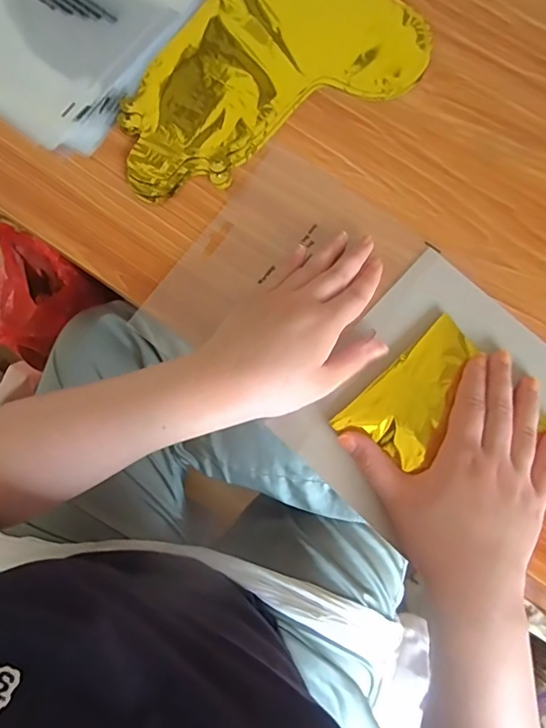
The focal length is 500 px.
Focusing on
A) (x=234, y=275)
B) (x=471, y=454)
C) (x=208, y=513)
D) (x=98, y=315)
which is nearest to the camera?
(x=471, y=454)

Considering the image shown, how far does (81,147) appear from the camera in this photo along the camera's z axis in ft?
1.319

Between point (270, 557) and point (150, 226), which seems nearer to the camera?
point (150, 226)

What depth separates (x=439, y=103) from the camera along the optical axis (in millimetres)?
424

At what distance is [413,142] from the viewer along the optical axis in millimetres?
417

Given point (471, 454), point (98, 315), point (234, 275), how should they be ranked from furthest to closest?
point (98, 315)
point (234, 275)
point (471, 454)

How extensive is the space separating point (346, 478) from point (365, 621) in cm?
27.0

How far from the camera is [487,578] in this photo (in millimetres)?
311

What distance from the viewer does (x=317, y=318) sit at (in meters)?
0.340

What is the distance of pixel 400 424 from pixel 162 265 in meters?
0.218

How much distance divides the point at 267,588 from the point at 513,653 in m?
0.267

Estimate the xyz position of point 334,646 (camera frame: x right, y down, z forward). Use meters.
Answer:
(0.063, 0.296, 0.529)

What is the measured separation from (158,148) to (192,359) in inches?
7.41

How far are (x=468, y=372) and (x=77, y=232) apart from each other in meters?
0.323

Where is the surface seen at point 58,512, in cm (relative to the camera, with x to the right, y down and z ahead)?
(-22.2, 15.4, 50.6)

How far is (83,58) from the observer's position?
16.22 inches

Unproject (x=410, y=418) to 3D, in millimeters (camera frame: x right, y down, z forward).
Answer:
(99, 40, 365)

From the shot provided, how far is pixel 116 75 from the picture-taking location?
0.412 metres

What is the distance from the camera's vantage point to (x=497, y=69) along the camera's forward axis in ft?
1.409

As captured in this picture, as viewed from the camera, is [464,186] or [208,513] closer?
[464,186]

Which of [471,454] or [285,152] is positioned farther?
[285,152]

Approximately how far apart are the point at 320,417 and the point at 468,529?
0.120m

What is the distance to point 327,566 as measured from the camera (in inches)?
21.28
